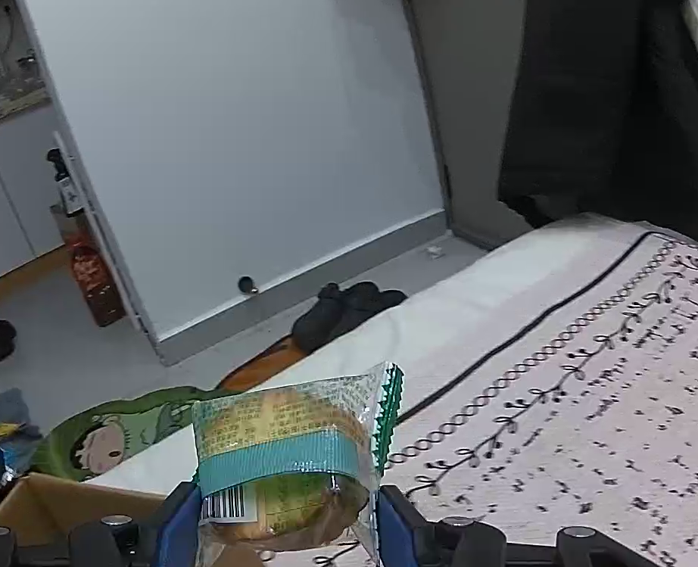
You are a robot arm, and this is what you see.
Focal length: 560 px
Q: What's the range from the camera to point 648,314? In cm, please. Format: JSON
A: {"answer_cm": 40.9}
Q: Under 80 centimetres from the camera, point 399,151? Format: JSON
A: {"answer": false}
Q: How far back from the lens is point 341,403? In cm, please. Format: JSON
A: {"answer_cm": 13.4}
